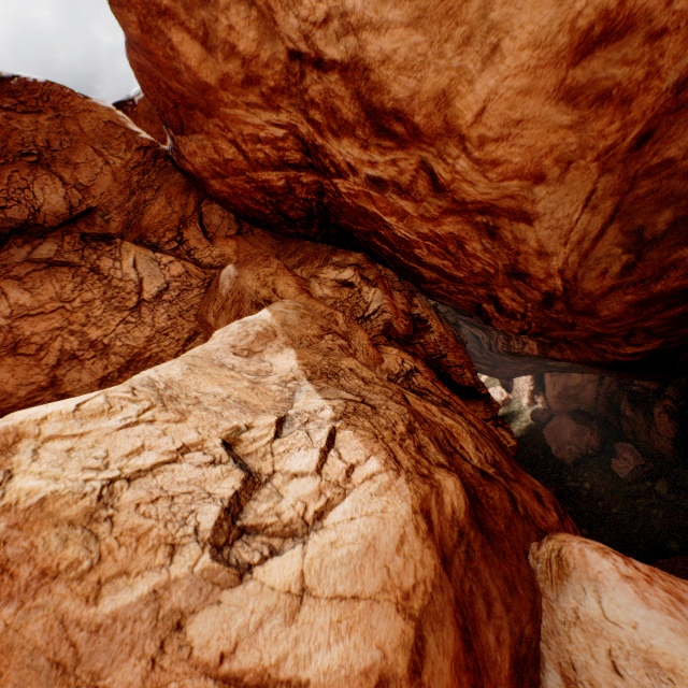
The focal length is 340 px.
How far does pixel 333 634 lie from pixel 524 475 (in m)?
6.47

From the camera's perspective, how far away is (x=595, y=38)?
22.7 ft

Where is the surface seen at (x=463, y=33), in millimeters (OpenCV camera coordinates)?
(2570, -6649, 7375)

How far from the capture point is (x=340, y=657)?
14.1ft

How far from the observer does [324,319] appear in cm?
1166

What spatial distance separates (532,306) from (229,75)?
40.8ft

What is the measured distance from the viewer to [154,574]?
176 inches

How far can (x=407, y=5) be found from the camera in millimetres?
7152

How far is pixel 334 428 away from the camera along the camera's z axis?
6395mm

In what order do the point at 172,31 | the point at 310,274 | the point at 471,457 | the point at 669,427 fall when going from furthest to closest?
1. the point at 669,427
2. the point at 310,274
3. the point at 172,31
4. the point at 471,457

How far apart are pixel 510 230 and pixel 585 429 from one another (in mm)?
21380

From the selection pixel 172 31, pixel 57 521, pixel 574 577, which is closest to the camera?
pixel 57 521

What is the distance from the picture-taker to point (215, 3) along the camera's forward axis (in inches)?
350

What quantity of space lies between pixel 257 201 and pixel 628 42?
13.6 metres

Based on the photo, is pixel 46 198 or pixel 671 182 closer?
pixel 671 182

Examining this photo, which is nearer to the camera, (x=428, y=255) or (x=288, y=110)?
(x=288, y=110)

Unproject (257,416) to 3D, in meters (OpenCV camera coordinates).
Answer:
(-1.74, 1.46, 6.92)

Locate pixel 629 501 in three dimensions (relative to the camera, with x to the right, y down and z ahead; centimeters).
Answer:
(1731, 955, 2086)

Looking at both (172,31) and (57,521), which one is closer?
(57,521)

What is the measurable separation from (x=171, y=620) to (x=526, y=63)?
37.6 feet

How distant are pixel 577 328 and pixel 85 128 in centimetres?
2400

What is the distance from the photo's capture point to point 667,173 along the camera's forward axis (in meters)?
8.33

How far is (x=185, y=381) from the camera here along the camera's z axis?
25.0 feet
